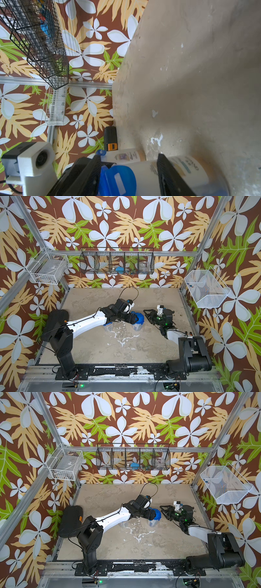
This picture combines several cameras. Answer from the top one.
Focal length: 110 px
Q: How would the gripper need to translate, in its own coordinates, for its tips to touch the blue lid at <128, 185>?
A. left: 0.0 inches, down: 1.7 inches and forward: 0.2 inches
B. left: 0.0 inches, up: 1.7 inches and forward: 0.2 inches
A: A
